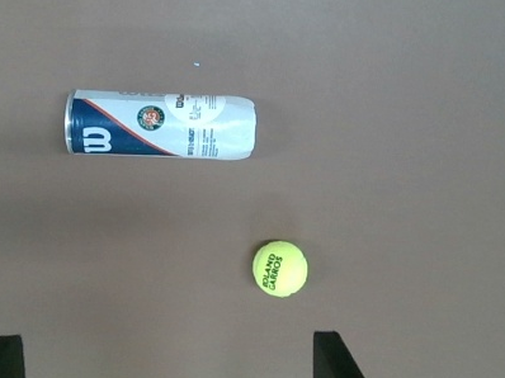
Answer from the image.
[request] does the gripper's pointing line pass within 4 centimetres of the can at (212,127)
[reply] Nope
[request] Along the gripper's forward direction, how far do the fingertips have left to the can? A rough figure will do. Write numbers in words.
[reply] Thirty-nine centimetres
